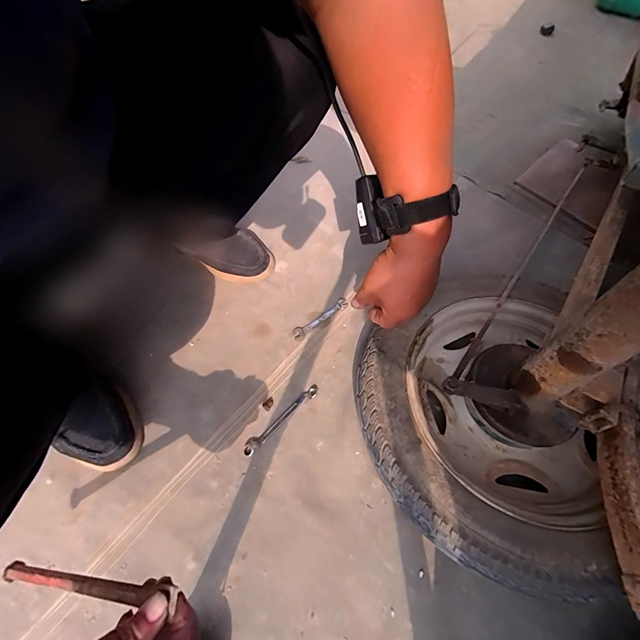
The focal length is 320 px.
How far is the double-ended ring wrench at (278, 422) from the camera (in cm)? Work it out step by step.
Edges: (243, 453), (316, 385)
Actual size across the view ≈ 15.4 cm
Size in pixels = sqrt((316 - 243)^2 + (453 - 385)^2) = 100 px
Distance from the camera = focal length * actual size / size in pixels = 320 * 15.4 / 100 = 49.3 cm
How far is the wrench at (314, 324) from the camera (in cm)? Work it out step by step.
Edges: (293, 337), (347, 302)
Actual size across the view ≈ 11.7 cm
Size in pixels = sqrt((347 - 293)^2 + (337 - 302)^2) = 64 px
Distance from the camera = focal length * actual size / size in pixels = 320 * 11.7 / 64 = 58.5 cm
